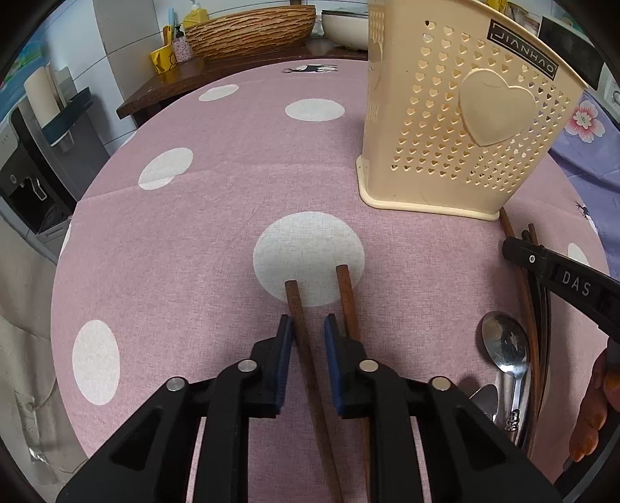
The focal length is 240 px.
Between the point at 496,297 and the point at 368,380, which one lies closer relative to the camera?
the point at 368,380

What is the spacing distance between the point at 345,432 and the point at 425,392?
0.061 metres

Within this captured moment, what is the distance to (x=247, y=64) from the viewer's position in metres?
0.404

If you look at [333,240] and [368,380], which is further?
[333,240]

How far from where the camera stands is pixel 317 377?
0.383 ft

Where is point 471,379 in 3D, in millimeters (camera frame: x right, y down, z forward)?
(100, 74, 108)

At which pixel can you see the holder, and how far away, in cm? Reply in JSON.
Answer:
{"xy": [457, 128], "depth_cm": 9.9}

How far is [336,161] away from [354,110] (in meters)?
0.113

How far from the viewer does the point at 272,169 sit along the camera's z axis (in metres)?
0.193

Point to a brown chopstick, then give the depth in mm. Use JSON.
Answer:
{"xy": [298, 310], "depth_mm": 133}

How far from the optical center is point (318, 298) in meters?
0.138

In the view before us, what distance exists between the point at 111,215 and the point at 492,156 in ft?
1.101

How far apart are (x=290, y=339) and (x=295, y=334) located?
2.4 cm

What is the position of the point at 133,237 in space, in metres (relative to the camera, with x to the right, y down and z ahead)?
(-0.153, -0.020, 0.165)

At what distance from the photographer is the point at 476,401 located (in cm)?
8.7

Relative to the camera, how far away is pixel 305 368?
0.118 m

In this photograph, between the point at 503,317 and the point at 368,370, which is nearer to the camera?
the point at 368,370

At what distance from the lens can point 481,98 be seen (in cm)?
7.6

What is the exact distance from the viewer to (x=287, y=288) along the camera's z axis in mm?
139
